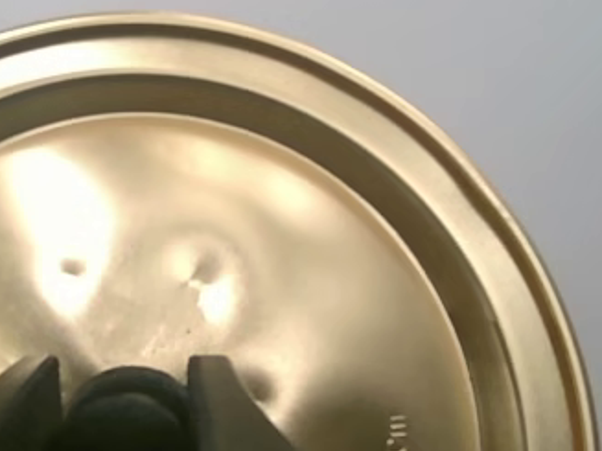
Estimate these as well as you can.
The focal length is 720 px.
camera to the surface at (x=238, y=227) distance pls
approx. 14.4 cm
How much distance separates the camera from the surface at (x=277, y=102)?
approx. 14.3 cm
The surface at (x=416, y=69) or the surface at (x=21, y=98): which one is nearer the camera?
the surface at (x=21, y=98)
